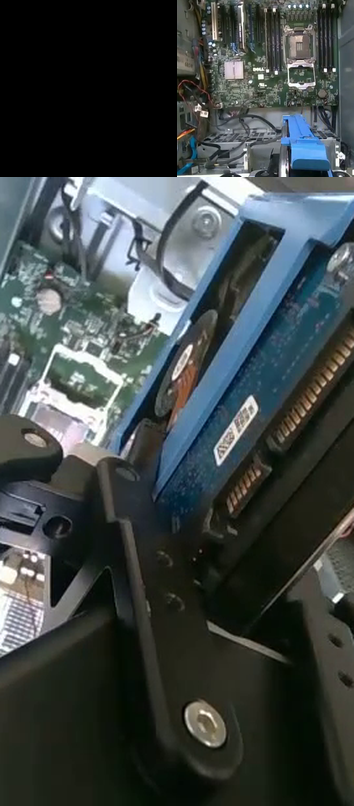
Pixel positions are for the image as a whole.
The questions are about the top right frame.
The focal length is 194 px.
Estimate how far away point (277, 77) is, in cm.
46.8
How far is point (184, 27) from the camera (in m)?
0.388
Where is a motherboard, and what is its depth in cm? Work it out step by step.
Location: (275, 46)
Edges: (207, 45), (336, 43)
Size in pixels = √((336 − 207)² + (45 − 43)²) = 129 px
Actual size ≈ 31.0 cm
Distance from the camera = focal length × actual size ÷ size in pixels = 194 × 31.0 ÷ 129 = 46.6 cm
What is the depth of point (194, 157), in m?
0.362
